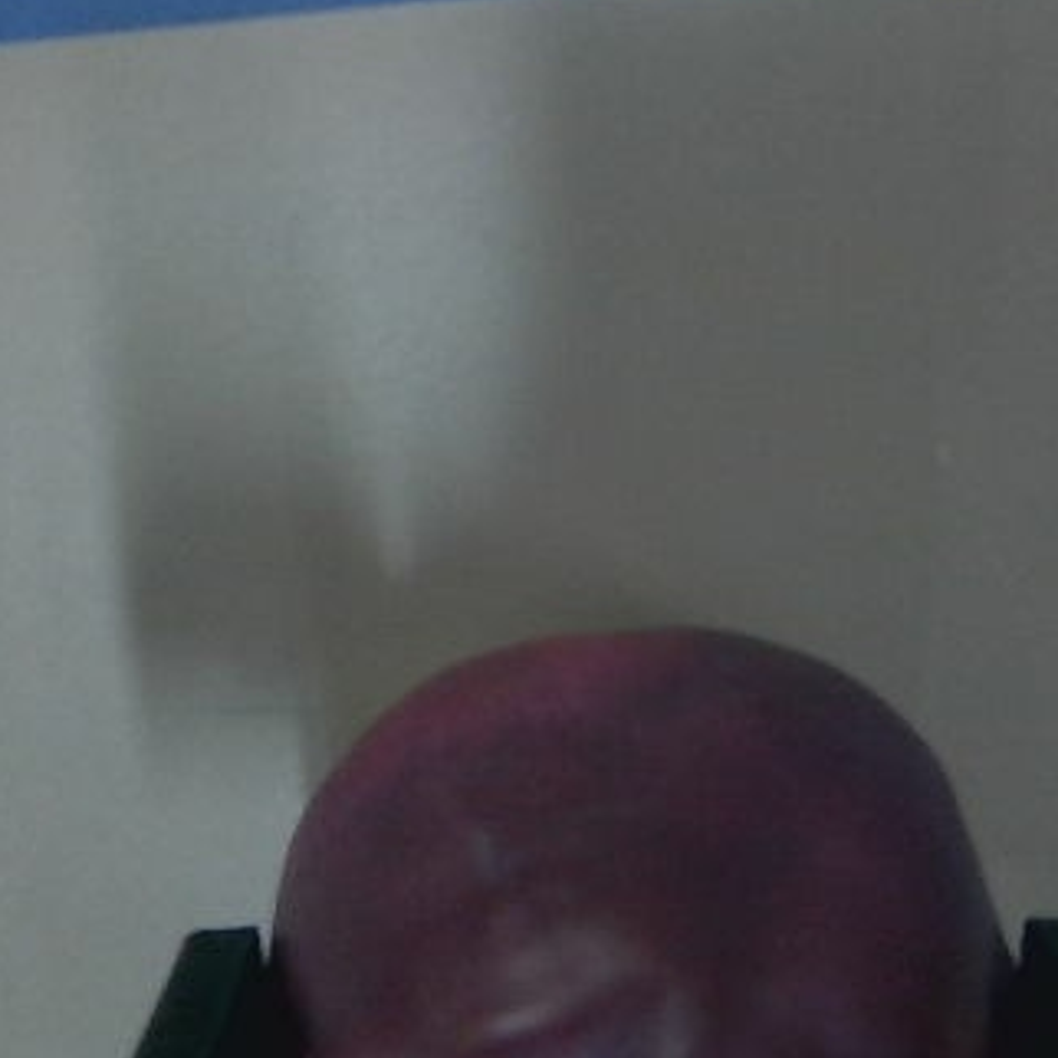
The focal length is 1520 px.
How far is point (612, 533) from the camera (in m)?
0.175
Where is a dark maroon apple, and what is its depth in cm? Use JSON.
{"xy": [635, 931], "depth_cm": 13.1}
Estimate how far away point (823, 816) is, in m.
0.144
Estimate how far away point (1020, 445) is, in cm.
17.1
